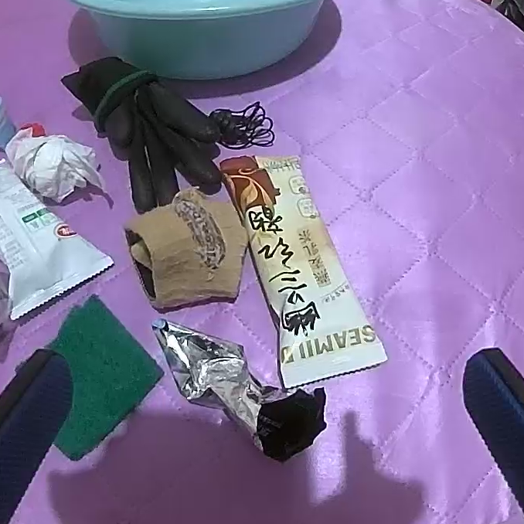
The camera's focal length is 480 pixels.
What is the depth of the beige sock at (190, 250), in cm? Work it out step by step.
Physical size ≈ 5.6 cm
Opposite edges: (171, 202), (210, 298)
Apparent size = √((210 − 171)² + (298 − 202)²) = 104 px
Depth = focal length × physical size ÷ apparent size = 480 × 5.6 ÷ 104 = 25.8 cm
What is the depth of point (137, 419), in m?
0.227
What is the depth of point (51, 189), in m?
0.290
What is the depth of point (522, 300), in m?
0.270
